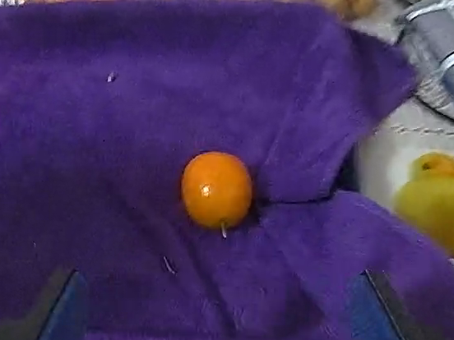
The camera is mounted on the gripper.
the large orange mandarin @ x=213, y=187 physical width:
3.0 centimetres
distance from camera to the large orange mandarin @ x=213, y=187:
20.8 centimetres
